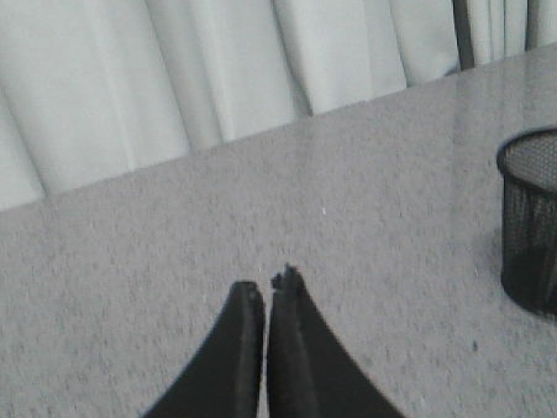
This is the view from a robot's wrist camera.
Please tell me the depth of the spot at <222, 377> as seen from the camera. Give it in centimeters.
Looks like 8.1 cm.

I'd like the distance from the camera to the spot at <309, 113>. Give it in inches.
Around 29.0 in.

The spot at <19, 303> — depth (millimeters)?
Close to 483 mm.

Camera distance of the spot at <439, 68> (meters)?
Somewhere near 0.804 m.

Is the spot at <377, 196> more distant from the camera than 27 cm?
yes

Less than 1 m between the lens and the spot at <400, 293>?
yes

